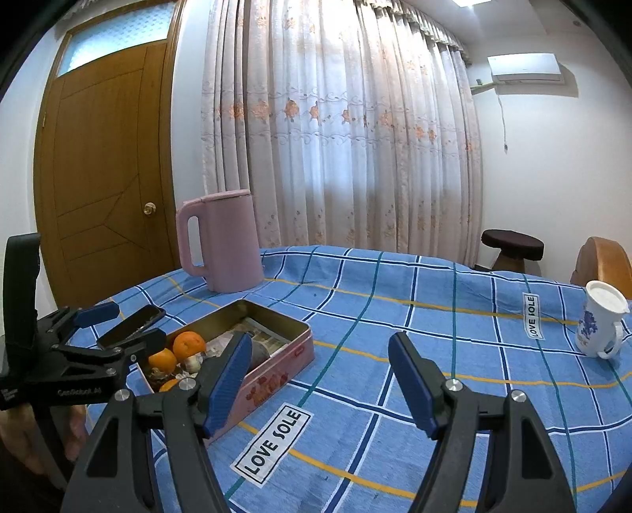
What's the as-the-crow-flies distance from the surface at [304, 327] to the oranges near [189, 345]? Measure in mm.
155 millimeters
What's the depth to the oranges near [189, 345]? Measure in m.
0.271 meters
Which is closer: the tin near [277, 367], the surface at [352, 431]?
the surface at [352, 431]
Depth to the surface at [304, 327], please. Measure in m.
0.300 meters
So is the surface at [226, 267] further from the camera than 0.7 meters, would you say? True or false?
false
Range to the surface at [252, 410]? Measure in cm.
22.0 centimeters
